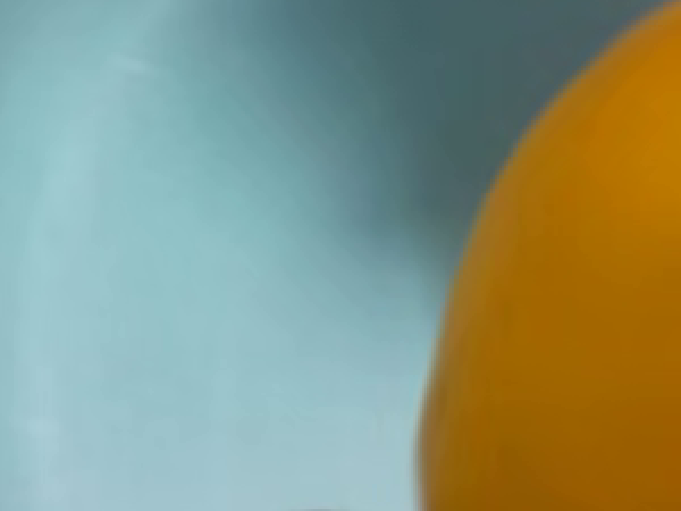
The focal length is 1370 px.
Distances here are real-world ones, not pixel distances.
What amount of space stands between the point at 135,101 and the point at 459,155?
40mm

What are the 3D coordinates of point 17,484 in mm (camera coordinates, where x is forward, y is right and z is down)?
(171, -40, 28)

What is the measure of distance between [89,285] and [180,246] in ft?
0.040

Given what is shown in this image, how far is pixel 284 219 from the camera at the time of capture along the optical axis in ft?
0.556

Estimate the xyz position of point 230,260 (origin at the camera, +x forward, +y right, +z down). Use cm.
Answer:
(17.1, -1.4, 0.1)

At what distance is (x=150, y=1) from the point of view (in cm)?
16.0

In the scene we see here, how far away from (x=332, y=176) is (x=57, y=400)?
4.4 cm

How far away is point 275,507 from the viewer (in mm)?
174

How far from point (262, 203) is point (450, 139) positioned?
24mm

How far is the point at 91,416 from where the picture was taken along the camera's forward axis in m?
0.172

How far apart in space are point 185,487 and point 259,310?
0.024 meters

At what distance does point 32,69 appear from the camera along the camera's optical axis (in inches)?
6.16

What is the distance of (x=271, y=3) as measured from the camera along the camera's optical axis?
0.535ft

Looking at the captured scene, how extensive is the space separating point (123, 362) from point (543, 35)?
65 millimetres

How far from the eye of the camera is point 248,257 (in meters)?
0.170

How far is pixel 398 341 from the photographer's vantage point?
171 mm

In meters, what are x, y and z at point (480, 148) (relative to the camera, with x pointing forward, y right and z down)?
(0.166, 0.017, -0.013)

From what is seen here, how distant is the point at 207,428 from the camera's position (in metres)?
0.173
